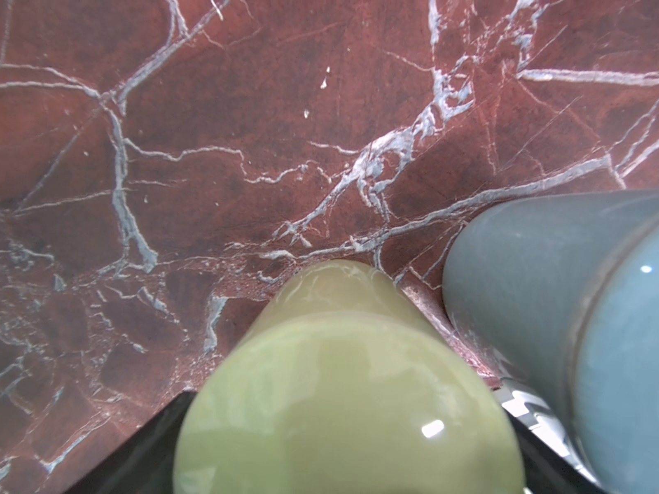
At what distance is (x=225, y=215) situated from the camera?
0.468 feet

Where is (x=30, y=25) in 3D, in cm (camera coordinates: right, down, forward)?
(-14.4, -10.0, 13.3)

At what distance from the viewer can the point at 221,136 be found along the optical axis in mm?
138

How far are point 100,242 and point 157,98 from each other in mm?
76

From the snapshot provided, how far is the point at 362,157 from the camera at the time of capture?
5.43 inches

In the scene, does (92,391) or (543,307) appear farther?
(92,391)

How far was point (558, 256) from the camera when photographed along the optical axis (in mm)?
76

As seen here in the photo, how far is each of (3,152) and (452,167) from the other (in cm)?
22.8

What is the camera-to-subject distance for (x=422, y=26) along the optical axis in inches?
5.12

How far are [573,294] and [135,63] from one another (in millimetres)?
192

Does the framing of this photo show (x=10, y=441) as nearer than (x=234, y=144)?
No

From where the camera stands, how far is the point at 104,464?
63 millimetres

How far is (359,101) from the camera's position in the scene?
0.442 ft

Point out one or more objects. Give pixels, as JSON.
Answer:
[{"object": "yellow-green canister", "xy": [343, 363]}]

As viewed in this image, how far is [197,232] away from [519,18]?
18.4cm

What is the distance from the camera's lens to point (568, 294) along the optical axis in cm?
6.7

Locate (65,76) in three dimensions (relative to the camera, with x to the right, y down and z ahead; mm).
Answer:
(-130, -79, 136)

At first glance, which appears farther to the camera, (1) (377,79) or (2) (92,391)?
(2) (92,391)
